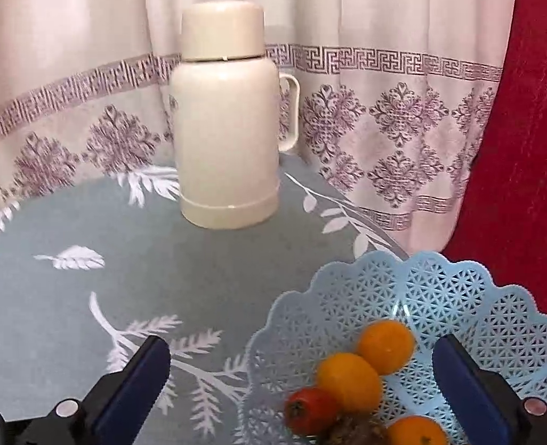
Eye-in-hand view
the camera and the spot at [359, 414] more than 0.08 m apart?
yes

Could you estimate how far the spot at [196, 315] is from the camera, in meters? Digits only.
0.258

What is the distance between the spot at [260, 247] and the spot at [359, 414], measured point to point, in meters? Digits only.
0.205

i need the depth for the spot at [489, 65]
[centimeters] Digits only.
73.0

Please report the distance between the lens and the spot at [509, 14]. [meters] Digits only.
0.663

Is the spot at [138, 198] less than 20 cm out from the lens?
no

